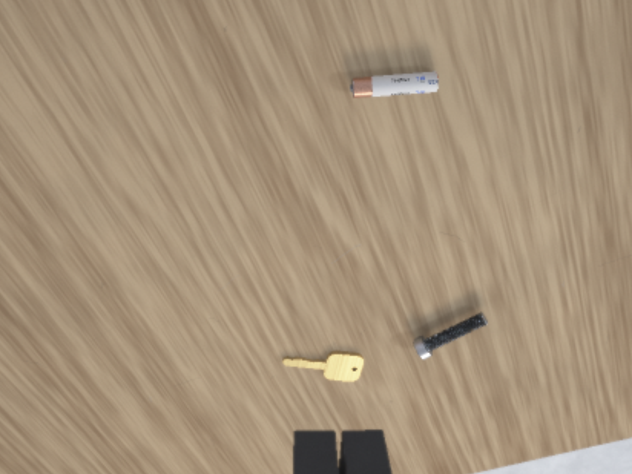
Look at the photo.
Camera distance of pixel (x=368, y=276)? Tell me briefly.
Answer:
Close to 45.6 cm.
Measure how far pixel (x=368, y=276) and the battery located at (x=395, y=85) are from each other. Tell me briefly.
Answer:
Best guess: 13.7 cm.
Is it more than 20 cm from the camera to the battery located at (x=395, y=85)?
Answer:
yes
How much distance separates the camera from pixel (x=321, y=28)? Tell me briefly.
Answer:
It's roughly 36.0 cm from the lens.
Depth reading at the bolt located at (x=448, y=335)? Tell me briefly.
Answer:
Looks like 47.5 cm.
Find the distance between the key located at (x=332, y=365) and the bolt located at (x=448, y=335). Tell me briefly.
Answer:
Estimated: 8.5 cm.
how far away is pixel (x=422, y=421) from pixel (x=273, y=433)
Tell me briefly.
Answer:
About 11.7 cm, straight-line.
